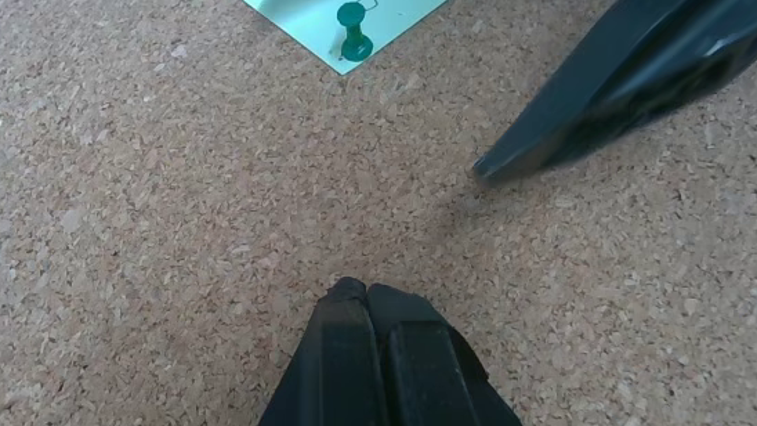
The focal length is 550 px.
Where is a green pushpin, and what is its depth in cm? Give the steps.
Pixel: (357, 47)
Opposite edges: (351, 2), (358, 61)
Span in the image = sqrt((358 - 351)^2 + (61 - 2)^2) = 59 px
Physical span ≈ 1.4 cm
Depth = focal length * physical span / span in the image = 550 * 1.4 / 59 = 13.1 cm
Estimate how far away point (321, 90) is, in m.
0.133
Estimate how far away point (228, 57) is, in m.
0.140
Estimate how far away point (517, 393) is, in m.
0.097
